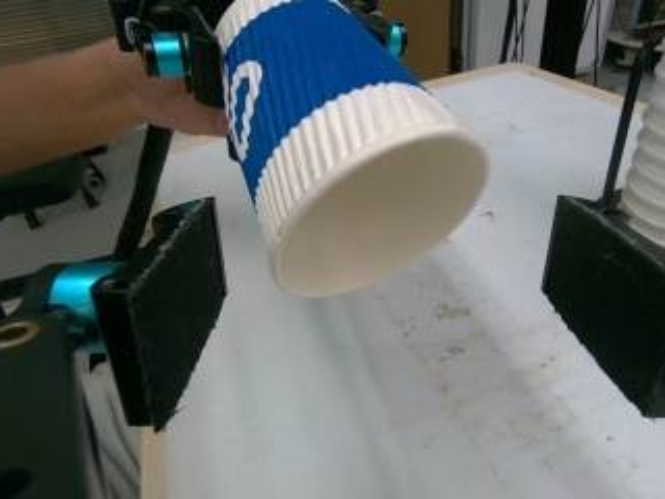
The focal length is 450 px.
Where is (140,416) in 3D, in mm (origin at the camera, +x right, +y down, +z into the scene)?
(-31, 27, 75)

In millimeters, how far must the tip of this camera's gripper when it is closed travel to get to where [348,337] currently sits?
168

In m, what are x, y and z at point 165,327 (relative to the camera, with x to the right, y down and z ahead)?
(-0.028, 0.013, 0.077)

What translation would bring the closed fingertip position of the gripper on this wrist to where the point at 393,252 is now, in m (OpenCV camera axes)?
(0.007, -0.005, 0.030)

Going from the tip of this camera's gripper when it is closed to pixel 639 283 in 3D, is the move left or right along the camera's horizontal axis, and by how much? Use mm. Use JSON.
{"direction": "right", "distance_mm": 40}

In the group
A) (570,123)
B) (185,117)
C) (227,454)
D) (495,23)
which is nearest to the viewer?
(227,454)

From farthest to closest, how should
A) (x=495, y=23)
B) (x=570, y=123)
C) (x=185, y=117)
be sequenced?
(x=495, y=23) → (x=570, y=123) → (x=185, y=117)

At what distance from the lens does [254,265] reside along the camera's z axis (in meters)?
0.345

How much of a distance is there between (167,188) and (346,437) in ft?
1.132

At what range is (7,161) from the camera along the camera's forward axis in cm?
33.4

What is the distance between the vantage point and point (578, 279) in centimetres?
9.4

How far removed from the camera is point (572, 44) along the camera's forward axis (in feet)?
4.209

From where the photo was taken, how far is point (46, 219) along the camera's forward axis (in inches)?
71.39

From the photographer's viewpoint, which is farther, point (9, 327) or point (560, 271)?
point (560, 271)

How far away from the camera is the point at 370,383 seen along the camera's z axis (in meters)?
0.244

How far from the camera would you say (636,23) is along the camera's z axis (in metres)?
2.373

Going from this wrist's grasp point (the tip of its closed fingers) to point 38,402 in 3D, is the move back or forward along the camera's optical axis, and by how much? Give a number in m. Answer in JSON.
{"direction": "back", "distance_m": 0.059}

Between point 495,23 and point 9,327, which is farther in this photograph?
point 495,23

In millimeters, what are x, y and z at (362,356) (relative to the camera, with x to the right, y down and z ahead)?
(18, 62, 260)

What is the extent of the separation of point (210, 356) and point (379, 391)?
106mm

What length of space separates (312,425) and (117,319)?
0.598ft

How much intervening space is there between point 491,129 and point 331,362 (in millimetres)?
345

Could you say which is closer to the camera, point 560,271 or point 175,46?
point 560,271

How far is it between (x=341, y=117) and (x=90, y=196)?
202.0 centimetres

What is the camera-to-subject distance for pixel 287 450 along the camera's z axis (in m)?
0.221

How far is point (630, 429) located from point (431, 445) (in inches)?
3.64

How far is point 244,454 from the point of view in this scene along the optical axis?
0.729 feet
